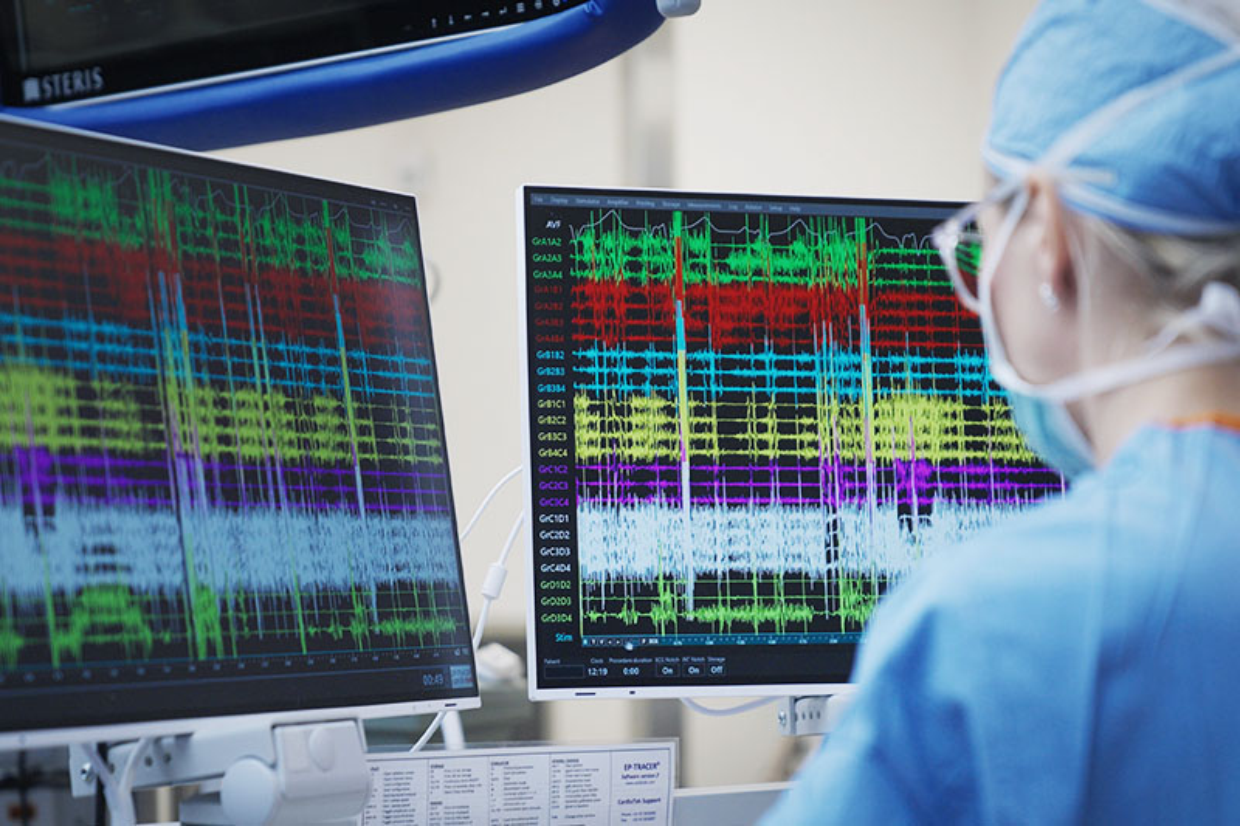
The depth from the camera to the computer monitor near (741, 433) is 135cm.
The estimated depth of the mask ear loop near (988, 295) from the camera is 101cm.
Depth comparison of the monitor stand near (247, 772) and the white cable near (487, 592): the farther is the white cable.
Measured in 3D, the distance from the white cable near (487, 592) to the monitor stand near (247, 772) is 37cm.
